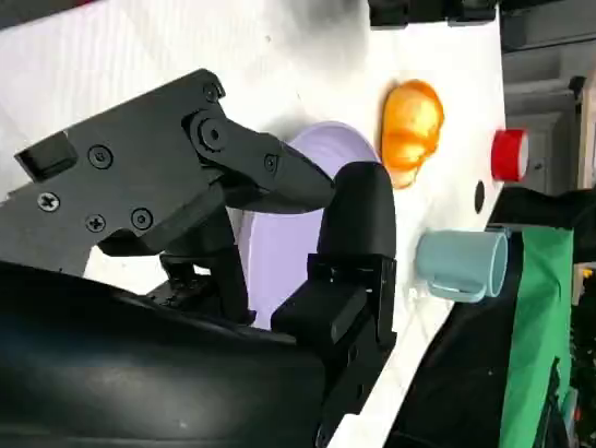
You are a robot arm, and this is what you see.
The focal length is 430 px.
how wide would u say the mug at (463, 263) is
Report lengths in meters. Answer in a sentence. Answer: The width across the mug at (463, 263) works out to 0.112 meters.
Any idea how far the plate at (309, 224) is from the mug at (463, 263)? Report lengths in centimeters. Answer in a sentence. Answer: A straight line from the plate at (309, 224) to the mug at (463, 263) would be 23.8 centimeters long.
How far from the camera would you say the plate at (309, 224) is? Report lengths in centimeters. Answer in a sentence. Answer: The distance from the camera to the plate at (309, 224) is 33.5 centimeters.
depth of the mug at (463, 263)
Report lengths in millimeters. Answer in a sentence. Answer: Seen from the camera, the mug at (463, 263) lies at a depth of 498 millimeters.
